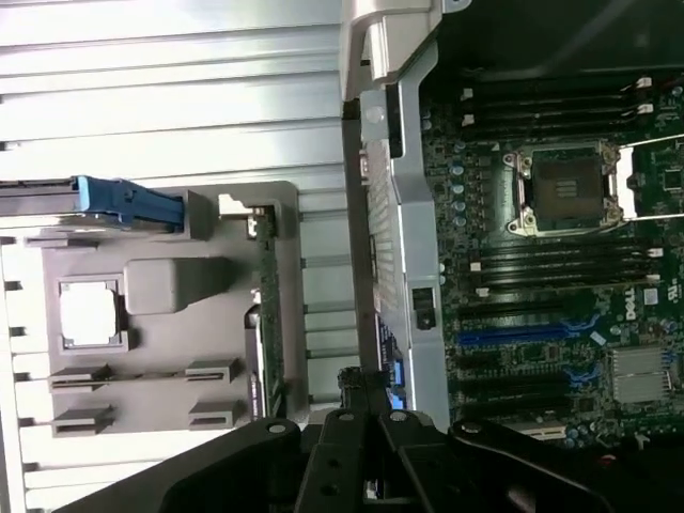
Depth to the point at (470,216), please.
34.2 centimetres
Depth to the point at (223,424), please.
33.4 centimetres
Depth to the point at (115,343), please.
34.1 centimetres
